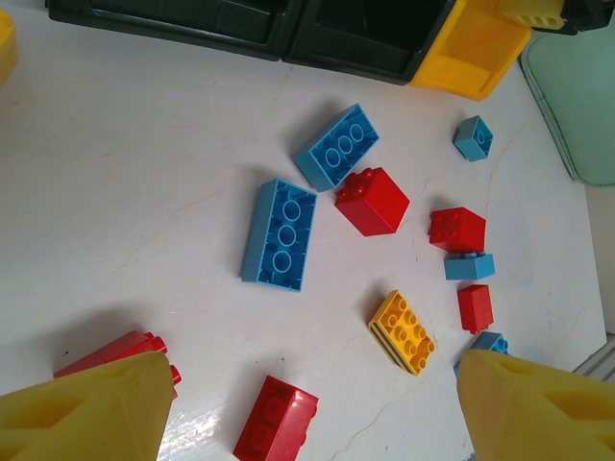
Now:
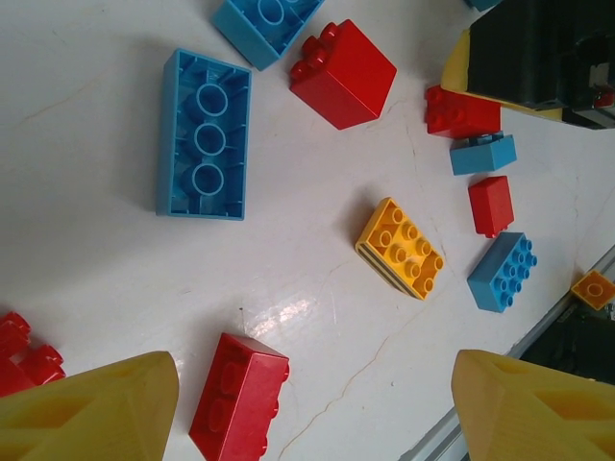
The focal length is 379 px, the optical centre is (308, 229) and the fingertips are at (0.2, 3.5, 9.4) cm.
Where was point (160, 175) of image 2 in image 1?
[248, 256]
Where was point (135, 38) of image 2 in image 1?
[247, 166]
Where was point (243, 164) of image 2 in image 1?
[305, 254]
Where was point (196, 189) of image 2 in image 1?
[273, 267]
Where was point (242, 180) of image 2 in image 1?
[303, 265]
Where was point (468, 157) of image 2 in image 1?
[457, 267]
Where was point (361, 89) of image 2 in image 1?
[385, 212]
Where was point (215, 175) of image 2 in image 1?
[286, 259]
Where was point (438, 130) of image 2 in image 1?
[437, 241]
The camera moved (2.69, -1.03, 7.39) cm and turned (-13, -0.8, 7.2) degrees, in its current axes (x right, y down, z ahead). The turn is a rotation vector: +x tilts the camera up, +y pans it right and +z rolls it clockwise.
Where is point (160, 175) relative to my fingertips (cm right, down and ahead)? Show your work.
Match in image 1: (248, 256)
Lens distortion: small
Corrected for the turn = (248, 256) rotated by (13, 0.8, -7.2) degrees = (251, 177)
Shift in x = 251 − 160 = 91 px
Pixels from centre = 251 − 308 = -57 px
Depth = (focal length × move right − pixels from centre × move ahead) / shift = (379 × 2.69 − (-57) × 7.39) / 91 = (1019.51 − (-421.23)) / 91 = 1440.74 / 91 = 15.8 cm
Right of the camera = (x − centre x) × depth / focal length = (160 − 308) × 15.8 / 379 = -6.2 cm
Down from the camera = (y − centre y) × depth / focal length = (175 − 229) × 15.8 / 379 = -2.3 cm
Offset = (right, down, depth) − fingertips = (-6.2, -2.3, 15.8) − (0.2, 3.5, 9.4) = (-6.4, -5.8, 6.4) cm
If I closed now, would that point be between the fingertips? no
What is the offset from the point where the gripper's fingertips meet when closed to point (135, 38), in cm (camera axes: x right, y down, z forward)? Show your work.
Match in image 1: (247, 166)
Lens distortion: small
Corrected for the turn = (247, 166) rotated by (13, 0.8, -7.2) degrees = (235, 82)
Shift in x = 235 − 135 = 100 px
Pixels from centre = 235 − 308 = -73 px
Depth = (focal length × move right − pixels from centre × move ahead) / shift = (379 × 2.69 − (-73) × 7.39) / 100 = (1019.51 − (-539.47)) / 100 = 1558.98 / 100 = 15.6 cm
Right of the camera ≈ -7.2 cm
Down from the camera ≈ -8.0 cm
Offset = (right, down, depth) − fingertips = (-7.2, -8.0, 15.6) − (0.2, 3.5, 9.4) = (-7.4, -11.5, 6.2) cm
If I closed now, would that point be between the fingertips? no
